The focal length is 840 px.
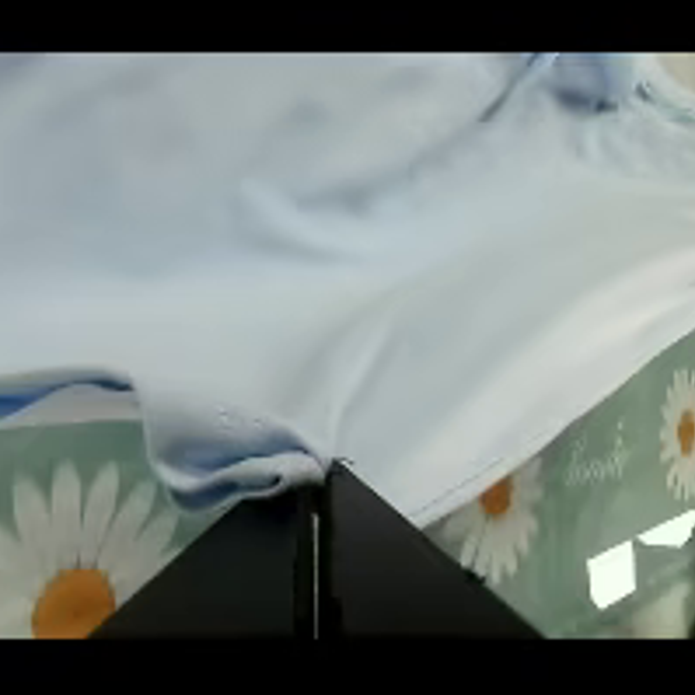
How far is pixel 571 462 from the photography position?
0.649m

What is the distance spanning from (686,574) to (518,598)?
0.913 ft

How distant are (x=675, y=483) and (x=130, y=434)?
22.85 inches

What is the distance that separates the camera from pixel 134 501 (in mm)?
377

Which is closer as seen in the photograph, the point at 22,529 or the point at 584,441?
the point at 22,529

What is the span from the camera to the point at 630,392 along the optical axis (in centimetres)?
72.2

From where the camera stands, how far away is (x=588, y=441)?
0.670m

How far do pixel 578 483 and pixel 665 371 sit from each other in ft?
0.595

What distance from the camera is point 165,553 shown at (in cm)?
38.9

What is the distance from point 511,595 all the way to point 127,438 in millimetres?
332

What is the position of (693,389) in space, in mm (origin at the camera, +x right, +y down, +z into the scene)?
(334, 41, 818)

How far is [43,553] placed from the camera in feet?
1.137

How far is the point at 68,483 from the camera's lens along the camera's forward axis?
35.3 cm

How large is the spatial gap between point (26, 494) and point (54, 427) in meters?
0.029

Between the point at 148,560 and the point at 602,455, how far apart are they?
16.79 inches

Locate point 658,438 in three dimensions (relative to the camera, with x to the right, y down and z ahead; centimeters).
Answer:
(27.9, 8.2, 76.0)

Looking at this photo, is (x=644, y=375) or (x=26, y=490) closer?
(x=26, y=490)

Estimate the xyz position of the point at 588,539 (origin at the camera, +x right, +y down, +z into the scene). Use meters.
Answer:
(0.190, 0.152, 0.665)

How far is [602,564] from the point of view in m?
0.680

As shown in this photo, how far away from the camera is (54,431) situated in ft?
1.141

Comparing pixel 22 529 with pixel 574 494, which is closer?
pixel 22 529
